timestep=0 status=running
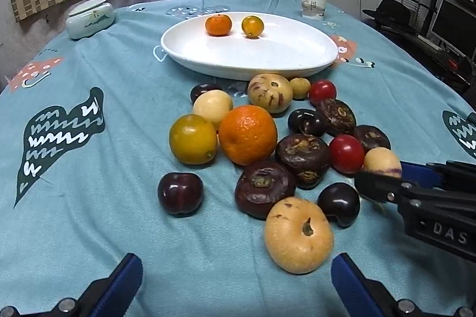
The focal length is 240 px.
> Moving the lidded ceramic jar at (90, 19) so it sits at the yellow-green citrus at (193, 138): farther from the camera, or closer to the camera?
Closer
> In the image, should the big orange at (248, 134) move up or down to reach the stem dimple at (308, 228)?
Down
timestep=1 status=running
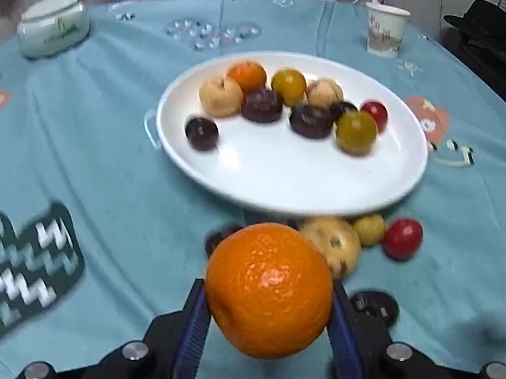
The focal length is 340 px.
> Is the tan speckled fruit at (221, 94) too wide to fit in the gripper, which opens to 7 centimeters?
No
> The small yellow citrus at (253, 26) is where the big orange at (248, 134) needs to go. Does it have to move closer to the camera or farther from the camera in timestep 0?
Farther
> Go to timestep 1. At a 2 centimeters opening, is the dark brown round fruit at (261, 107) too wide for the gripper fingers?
Yes
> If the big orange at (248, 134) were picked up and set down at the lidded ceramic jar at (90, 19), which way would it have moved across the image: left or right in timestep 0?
Left
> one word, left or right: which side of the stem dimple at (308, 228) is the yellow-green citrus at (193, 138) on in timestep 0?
Left
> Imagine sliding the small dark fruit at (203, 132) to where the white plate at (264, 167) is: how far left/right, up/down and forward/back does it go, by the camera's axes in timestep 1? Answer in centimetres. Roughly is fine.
5 centimeters right; 3 centimeters down; 1 centimeter forward
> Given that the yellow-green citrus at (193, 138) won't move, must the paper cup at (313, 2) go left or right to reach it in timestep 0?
Left
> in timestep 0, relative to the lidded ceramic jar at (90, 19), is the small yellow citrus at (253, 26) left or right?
Right
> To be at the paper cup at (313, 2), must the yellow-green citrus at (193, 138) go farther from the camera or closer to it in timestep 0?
Farther
